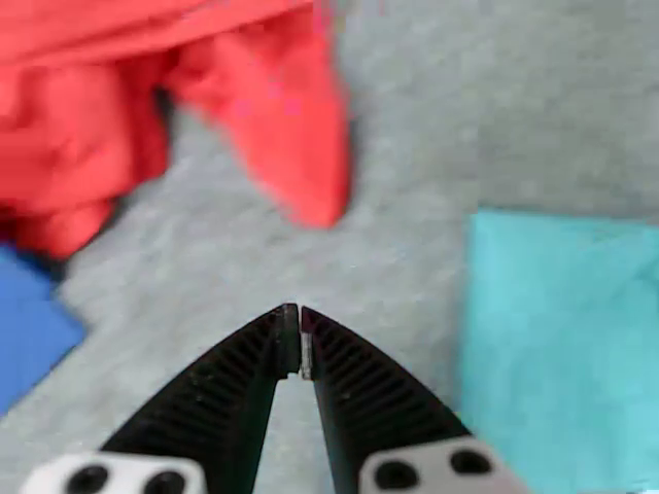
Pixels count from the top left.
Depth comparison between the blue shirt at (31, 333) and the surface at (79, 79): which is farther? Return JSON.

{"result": "blue shirt at (31, 333)"}

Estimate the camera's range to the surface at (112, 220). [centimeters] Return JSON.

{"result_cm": 21.9}

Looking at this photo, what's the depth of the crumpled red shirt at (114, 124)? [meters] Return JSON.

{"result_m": 0.194}

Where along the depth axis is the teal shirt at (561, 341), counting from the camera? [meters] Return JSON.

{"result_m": 0.209}

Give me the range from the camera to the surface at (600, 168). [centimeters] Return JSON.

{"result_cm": 21.7}

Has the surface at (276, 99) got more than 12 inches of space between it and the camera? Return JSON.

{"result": false}

